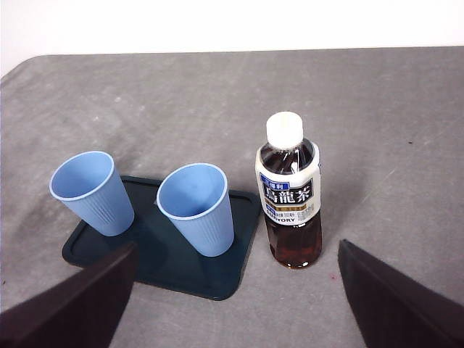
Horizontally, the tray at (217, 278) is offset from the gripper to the left.
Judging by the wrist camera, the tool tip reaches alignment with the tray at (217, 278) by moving down.
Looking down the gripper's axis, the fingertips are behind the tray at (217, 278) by 23 cm.
